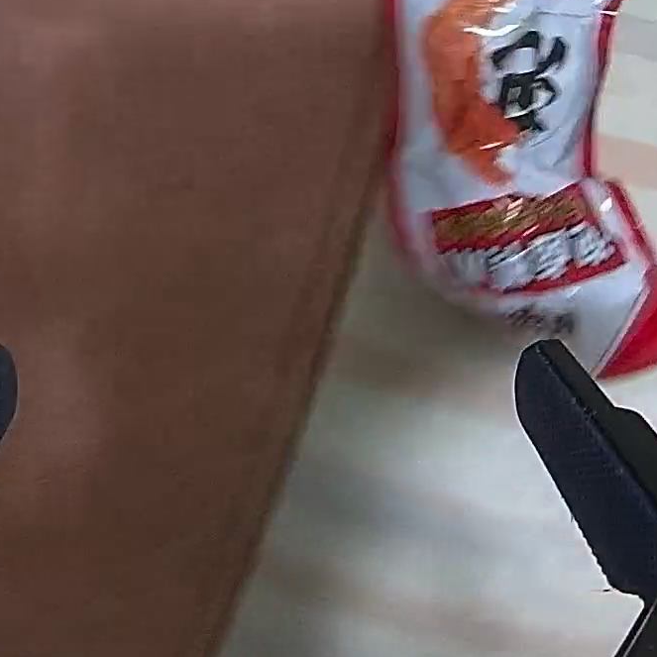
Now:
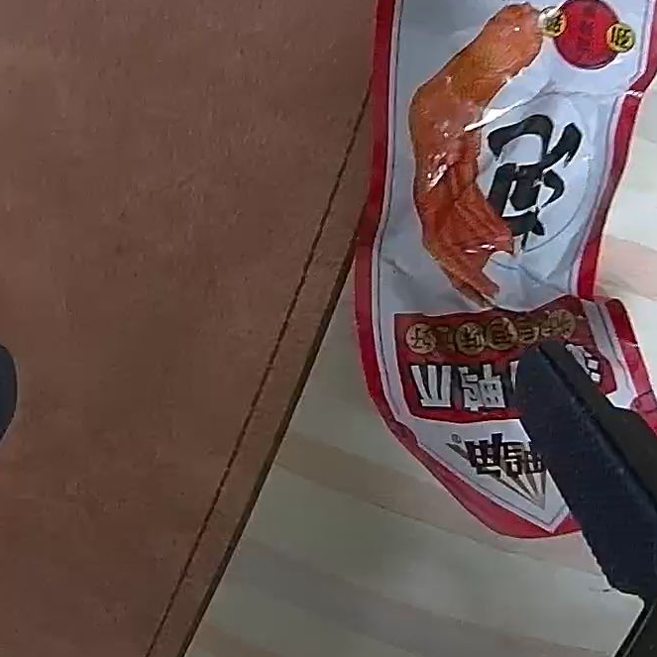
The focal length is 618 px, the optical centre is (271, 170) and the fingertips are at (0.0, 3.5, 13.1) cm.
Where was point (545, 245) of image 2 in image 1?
[548, 139]
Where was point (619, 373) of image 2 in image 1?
[627, 249]
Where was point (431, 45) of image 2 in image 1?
out of view
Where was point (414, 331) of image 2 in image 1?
[443, 222]
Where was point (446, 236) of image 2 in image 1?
[462, 137]
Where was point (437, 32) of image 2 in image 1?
out of view
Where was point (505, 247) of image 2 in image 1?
[514, 142]
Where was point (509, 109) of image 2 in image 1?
[505, 32]
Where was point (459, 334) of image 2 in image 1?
[482, 219]
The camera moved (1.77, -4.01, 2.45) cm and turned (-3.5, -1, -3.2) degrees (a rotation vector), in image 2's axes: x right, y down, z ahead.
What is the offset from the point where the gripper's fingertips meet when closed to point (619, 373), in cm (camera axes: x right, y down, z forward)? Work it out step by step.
In image 1: (627, 249)
Lens distortion: too large to triangulate
Depth by eye ≈ 14.1 cm
Right of the camera ≈ 9.4 cm
Down from the camera ≈ 5.5 cm
From the fingertips = (right, down, depth) - fingertips = (9.4, 5.5, 14.1) - (0.0, 3.5, 13.1) = (9.4, 2.0, 1.0) cm
Is that point where the fingertips would close? no
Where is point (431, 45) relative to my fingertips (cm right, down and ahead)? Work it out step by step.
In image 1: out of view, so can't triangulate
Depth by eye ≈ 17.0 cm
Right of the camera ≈ 4.6 cm
Down from the camera ≈ -3.6 cm
From the fingertips = (right, down, depth) - fingertips = (4.6, -3.6, 17.0) - (0.0, 3.5, 13.1) = (4.6, -7.1, 3.9) cm
Is that point where the fingertips would close? no
